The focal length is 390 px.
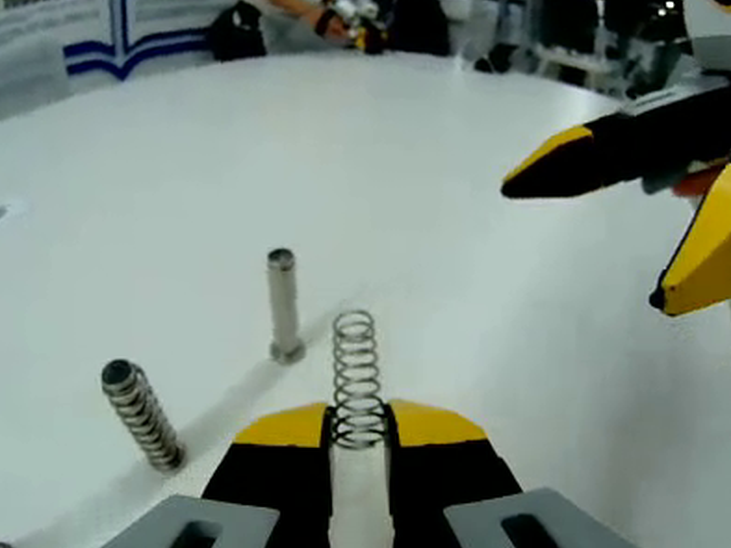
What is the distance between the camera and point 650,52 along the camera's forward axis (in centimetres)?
353.6

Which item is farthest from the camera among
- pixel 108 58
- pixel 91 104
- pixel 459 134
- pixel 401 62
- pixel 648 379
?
pixel 108 58

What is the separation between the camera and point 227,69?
90.1 cm

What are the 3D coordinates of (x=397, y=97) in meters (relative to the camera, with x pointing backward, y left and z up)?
(-0.676, -0.063, 0.324)

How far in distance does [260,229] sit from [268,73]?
0.739 metres

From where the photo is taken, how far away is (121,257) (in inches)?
9.27

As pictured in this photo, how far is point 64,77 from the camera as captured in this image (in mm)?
657

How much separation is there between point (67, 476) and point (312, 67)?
3.439 feet

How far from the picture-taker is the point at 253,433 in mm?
90

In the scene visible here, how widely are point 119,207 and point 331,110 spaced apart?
374 millimetres

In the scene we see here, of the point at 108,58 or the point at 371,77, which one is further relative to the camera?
the point at 108,58

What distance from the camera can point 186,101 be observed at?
23.51 inches

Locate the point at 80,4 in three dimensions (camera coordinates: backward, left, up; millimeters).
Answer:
(-1224, 1432, 1288)

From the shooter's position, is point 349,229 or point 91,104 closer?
point 349,229

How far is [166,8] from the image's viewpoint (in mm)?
1644

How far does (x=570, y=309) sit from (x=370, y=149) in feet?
0.954

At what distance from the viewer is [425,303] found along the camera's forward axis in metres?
0.229

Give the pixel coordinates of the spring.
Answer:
[353, 376]
